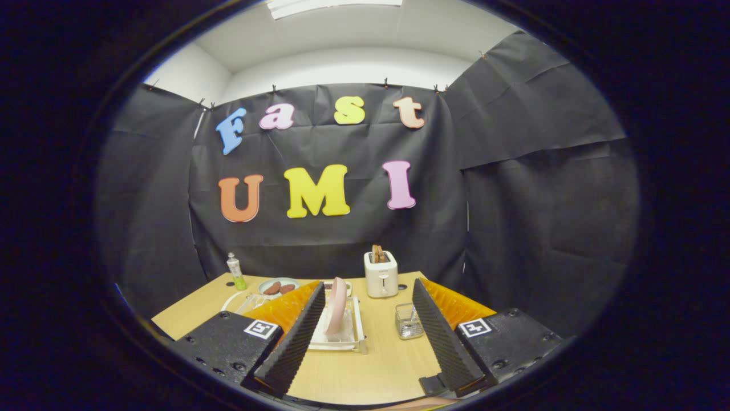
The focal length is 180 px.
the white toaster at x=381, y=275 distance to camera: 26.1 inches
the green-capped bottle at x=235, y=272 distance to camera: 24.7 inches
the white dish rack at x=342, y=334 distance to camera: 16.2 inches
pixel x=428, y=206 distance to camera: 41.0 inches
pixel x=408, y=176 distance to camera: 39.8 inches
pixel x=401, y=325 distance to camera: 15.5 inches
